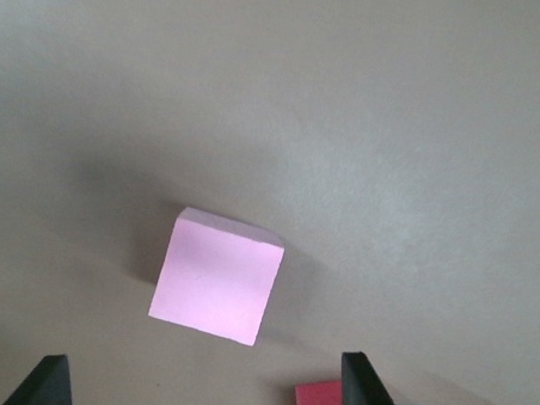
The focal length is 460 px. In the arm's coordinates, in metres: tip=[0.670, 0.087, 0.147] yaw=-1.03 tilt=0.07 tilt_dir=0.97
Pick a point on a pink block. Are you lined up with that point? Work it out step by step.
Pink block: at (222, 261)
Where the gripper would land: (221, 288)
Gap right in the picture ≈ 0.001 m
Gap up in the picture ≈ 0.015 m
Picture right, in the arm's axes = (cos(yaw), sin(yaw)) = (cos(-1.03), sin(-1.03)) = (0.515, -0.857)
Picture up, in the arm's axes = (-sin(yaw), cos(yaw)) = (0.857, 0.515)
Move = gap right * picture right + gap up * picture up = 0.001 * (0.515, -0.857) + 0.015 * (0.857, 0.515) = (0.013, 0.007) m
Target = tip + move = (0.670, 0.087) + (0.013, 0.007) = (0.683, 0.094) m
Length of the move = sqrt(0.013^2 + 0.007^2) = 0.015 m
Lined up (within 0.02 m)? 0.015 < 0.02, so yes
